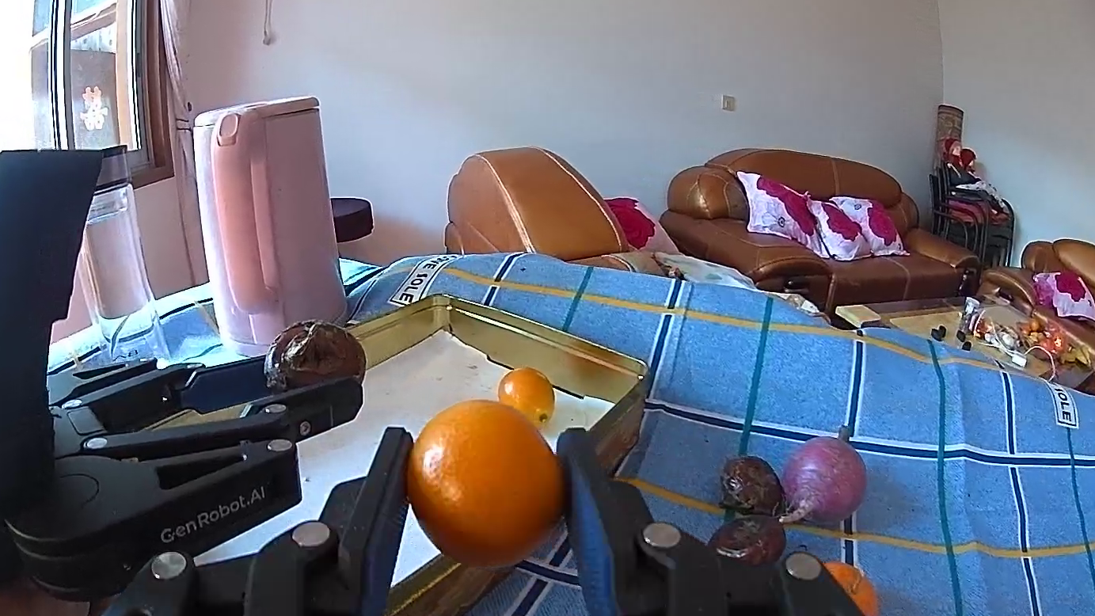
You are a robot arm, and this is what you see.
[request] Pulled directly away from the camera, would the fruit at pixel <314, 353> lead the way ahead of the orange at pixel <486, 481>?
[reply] yes
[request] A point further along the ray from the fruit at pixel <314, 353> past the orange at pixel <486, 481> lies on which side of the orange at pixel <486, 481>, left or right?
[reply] right
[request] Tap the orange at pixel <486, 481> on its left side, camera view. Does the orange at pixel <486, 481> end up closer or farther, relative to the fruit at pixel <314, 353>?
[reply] farther
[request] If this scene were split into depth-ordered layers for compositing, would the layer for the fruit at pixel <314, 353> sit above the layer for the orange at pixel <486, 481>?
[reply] no
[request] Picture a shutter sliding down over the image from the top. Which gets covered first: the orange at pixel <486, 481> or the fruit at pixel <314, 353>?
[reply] the fruit
